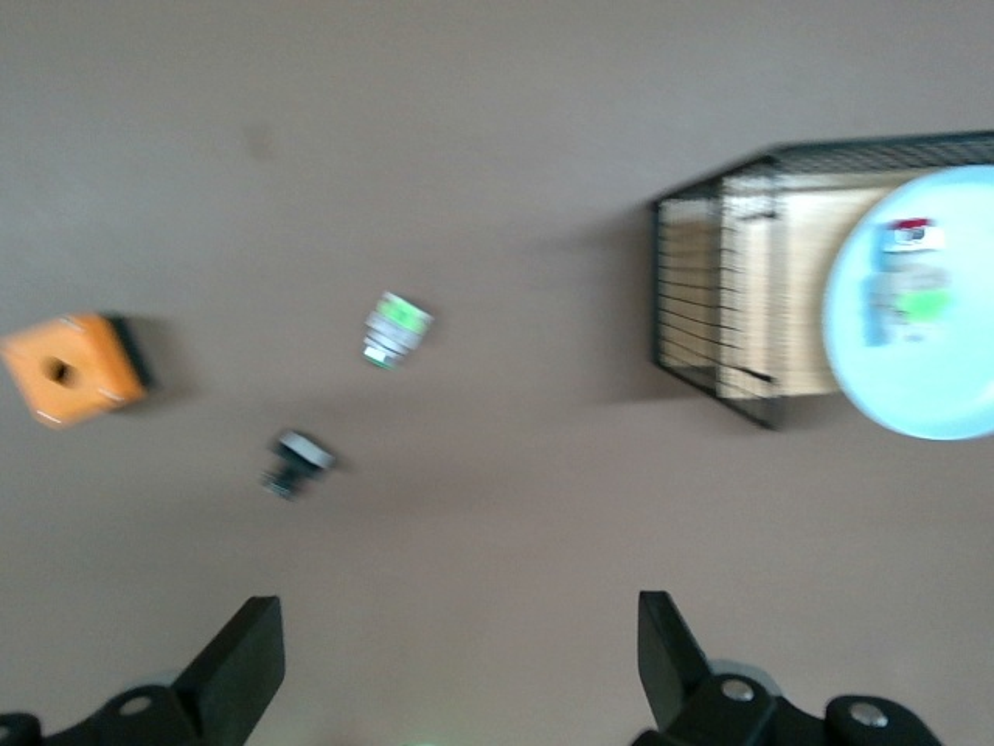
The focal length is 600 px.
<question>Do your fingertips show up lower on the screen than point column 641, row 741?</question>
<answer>no</answer>
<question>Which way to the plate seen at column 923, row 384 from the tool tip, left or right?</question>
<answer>right</answer>
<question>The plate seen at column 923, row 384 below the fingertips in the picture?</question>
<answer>no</answer>
